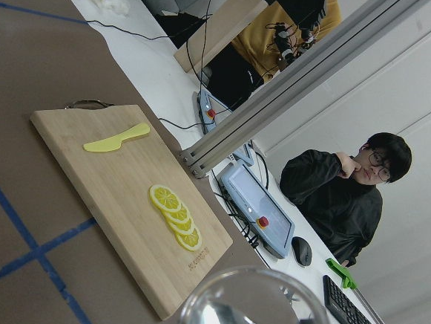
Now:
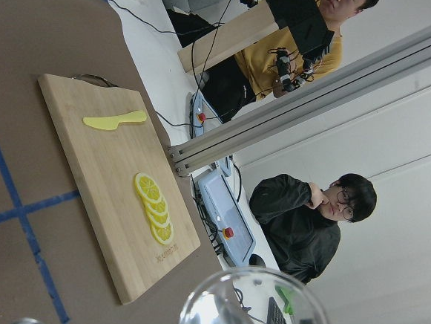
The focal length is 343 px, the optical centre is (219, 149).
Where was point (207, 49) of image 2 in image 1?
[201, 44]
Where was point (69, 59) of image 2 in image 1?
[59, 90]
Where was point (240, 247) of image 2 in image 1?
[279, 234]
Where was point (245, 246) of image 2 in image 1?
[284, 231]
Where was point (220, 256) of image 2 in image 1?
[259, 247]
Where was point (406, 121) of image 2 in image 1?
[426, 65]
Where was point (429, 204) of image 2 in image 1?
out of view
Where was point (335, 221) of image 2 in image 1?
[373, 185]
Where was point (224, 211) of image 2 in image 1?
[254, 201]
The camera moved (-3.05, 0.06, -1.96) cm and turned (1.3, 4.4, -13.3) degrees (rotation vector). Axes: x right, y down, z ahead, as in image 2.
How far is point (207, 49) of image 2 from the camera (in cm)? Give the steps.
Match in image 1: (201, 44)
Lens distortion: small
With the camera's turn undone = (201, 44) rotated by (-1.3, -4.4, 13.3) degrees = (199, 48)
Parallax in x = 199 − 207 = -8 px, too small to triangulate
Depth by eye ≈ 134.1 cm
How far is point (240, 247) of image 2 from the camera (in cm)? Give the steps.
Match in image 1: (279, 234)
Lens distortion: small
With the camera's turn undone = (279, 234) rotated by (-1.3, -4.4, 13.3) degrees = (231, 250)
Parallax in x = 231 − 240 = -9 px, too small to triangulate
Depth by eye ≈ 106.7 cm
